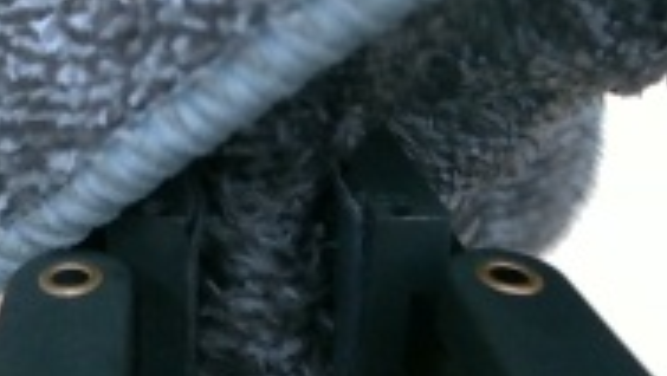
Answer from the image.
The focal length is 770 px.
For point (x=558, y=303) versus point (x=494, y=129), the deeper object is point (x=494, y=129).
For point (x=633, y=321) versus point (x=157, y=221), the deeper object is point (x=633, y=321).
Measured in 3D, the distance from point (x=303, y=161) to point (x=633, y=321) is 151 millimeters.
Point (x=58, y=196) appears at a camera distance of 70 millimeters.
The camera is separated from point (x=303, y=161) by 87 millimeters.
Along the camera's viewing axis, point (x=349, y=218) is 83 millimeters out.
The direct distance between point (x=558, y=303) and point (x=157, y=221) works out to 37 millimeters.
